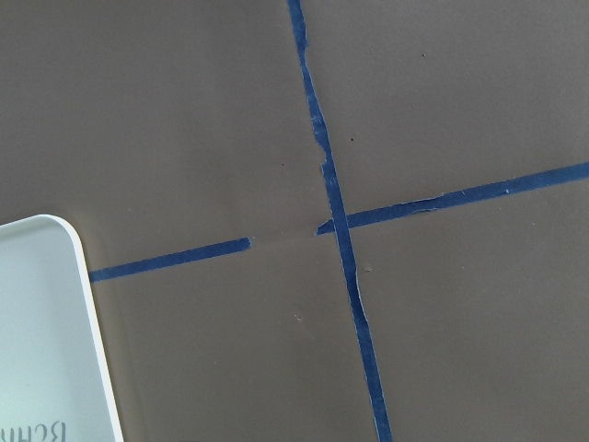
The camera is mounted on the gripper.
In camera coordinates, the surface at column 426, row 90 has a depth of 295 millimetres.
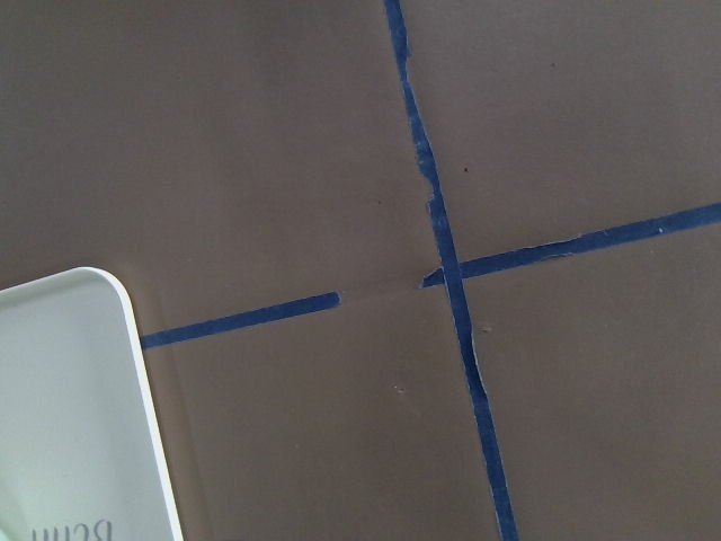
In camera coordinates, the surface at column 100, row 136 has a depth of 375 millimetres.
